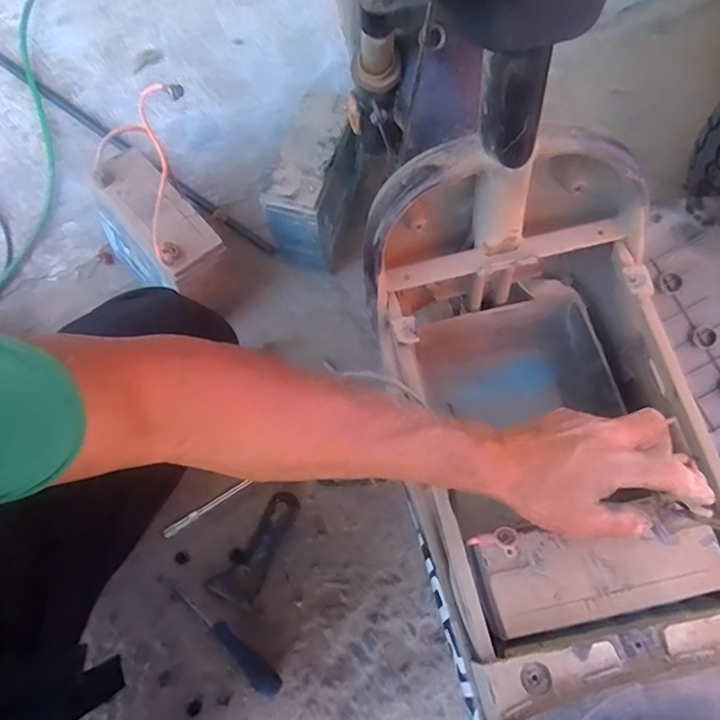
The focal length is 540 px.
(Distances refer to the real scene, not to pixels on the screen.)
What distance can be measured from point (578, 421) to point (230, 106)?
73.7cm

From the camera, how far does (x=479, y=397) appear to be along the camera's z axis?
660 millimetres

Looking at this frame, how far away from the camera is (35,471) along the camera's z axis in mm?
247

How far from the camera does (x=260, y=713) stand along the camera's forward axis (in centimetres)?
62.6

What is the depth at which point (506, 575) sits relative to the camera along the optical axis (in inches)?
16.52

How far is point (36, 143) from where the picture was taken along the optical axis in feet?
2.674

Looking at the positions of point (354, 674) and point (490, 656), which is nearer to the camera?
point (490, 656)

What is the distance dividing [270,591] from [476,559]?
1.107 ft

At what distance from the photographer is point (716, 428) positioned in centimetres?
72.0

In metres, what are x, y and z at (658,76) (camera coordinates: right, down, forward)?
(0.539, -0.511, 0.978)

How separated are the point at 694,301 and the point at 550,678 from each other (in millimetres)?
565

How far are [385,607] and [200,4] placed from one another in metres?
0.958

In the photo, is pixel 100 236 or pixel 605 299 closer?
pixel 605 299

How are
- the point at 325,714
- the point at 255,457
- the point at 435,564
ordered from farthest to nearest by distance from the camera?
the point at 325,714 > the point at 435,564 > the point at 255,457

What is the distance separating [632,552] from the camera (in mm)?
415

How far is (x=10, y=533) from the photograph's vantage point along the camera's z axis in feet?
1.272

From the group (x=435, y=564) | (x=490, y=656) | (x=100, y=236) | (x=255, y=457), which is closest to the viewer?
(x=255, y=457)

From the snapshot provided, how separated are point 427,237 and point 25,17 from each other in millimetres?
755

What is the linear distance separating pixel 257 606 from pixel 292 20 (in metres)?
0.889

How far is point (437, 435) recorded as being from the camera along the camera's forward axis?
0.373m

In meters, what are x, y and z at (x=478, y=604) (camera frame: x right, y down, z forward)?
(0.091, 0.188, 0.417)

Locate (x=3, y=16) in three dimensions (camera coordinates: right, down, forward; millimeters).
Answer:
(-546, -526, 830)

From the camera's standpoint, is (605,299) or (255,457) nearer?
(255,457)
